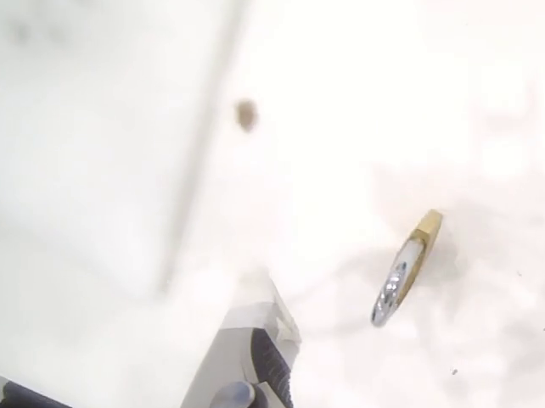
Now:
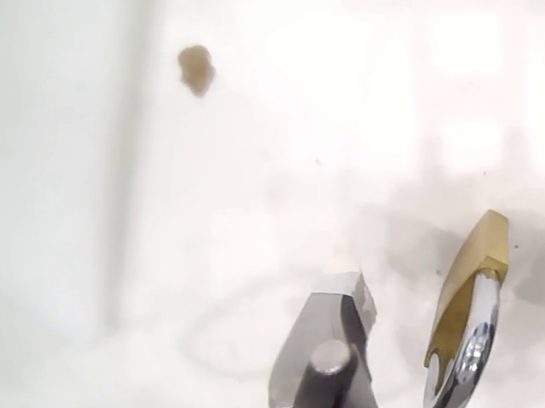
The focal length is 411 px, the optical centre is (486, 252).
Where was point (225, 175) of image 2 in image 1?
[259, 182]
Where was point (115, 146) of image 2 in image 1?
[188, 161]
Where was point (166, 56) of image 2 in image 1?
[229, 105]
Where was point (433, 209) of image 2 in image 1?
[394, 208]
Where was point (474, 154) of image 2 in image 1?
[420, 171]
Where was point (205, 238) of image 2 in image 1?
[240, 226]
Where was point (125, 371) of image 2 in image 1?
[167, 330]
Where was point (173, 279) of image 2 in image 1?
[214, 256]
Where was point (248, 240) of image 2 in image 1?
[269, 228]
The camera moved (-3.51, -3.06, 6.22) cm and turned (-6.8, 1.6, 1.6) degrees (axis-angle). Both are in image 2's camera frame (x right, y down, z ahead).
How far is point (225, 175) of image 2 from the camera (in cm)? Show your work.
In image 1: (259, 182)
Lens distortion: small
With the camera's turn undone = (259, 182) rotated by (6.8, -1.6, -1.6) degrees = (235, 136)
Shift in y = 136 - 175 = -39 px
Pixels from centre = 136 - 252 = -116 px
Depth = (focal length × move down - pixels from centre × move ahead) / shift = (411 × (-3.06) - (-116) × 6.22) / (-39) = (-1257.66 - (-721.52)) / (-39) = -536.14 / (-39) = 13.7 cm
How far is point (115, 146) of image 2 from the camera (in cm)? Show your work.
In image 1: (188, 161)
Lens distortion: too large to triangulate
Depth ≈ 13.0 cm
